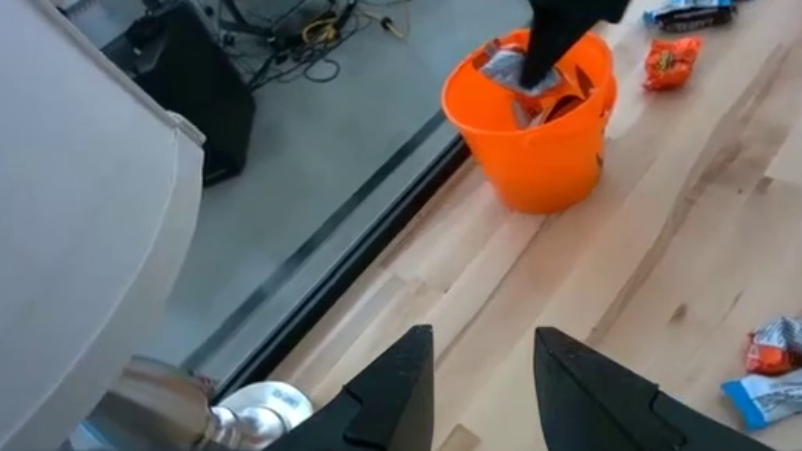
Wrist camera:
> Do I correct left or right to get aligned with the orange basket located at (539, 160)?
right
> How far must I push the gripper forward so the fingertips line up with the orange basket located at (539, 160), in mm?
323 mm
